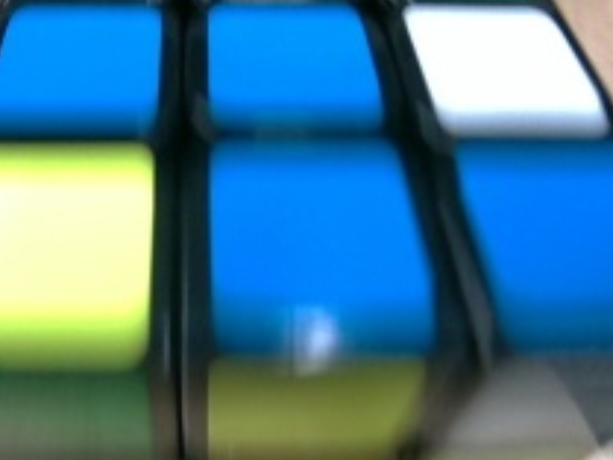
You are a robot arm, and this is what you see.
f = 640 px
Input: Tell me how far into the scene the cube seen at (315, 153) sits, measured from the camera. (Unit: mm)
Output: Roughly 62 mm.
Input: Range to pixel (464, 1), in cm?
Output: It's about 7.6 cm away.
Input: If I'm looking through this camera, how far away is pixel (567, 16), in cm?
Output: About 21.9 cm.
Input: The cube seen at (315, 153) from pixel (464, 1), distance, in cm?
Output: About 2.9 cm.
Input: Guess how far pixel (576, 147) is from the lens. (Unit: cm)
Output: Pixel (576, 147) sits about 6.5 cm away.
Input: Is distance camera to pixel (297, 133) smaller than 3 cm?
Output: no
